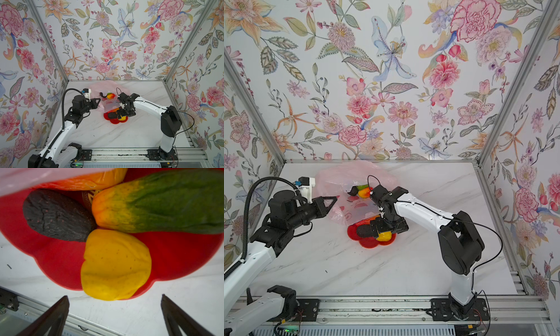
Which object, the spot at <114, 217> or the spot at <86, 304>, has more distance to the camera?
The spot at <86, 304>
Could you estimate how far the yellow lemon seen at <115, 264> is from the camera? Give it in mm.
77 mm
Which is nearer to us in this shot, the spot at <4, 283> or the spot at <105, 225>?
The spot at <105, 225>
